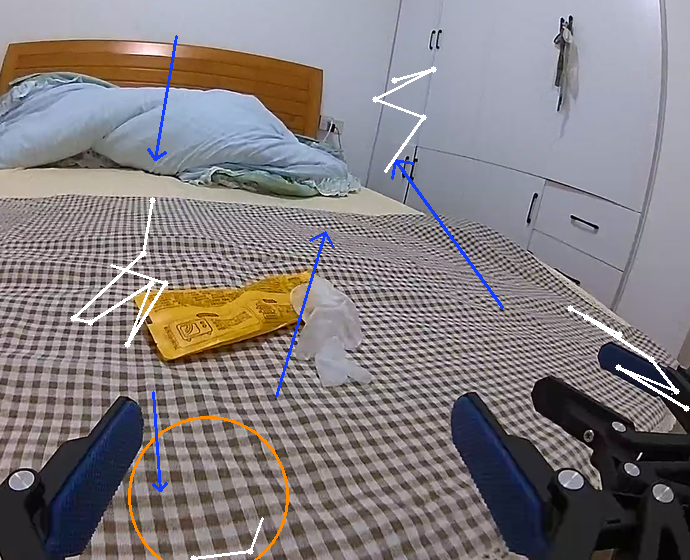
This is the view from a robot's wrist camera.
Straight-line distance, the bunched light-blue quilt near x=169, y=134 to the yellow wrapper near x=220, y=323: 100cm.
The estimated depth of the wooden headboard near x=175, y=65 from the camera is 155cm.
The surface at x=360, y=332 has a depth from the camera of 37cm.
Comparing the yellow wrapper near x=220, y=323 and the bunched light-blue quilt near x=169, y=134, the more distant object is the bunched light-blue quilt.
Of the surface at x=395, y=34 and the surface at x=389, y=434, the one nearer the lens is the surface at x=389, y=434.
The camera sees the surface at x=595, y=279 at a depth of 112cm.
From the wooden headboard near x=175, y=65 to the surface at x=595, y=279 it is 202cm.
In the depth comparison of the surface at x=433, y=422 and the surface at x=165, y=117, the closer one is the surface at x=433, y=422.
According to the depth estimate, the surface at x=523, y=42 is 127cm from the camera.
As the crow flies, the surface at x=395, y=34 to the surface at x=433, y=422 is 247cm.
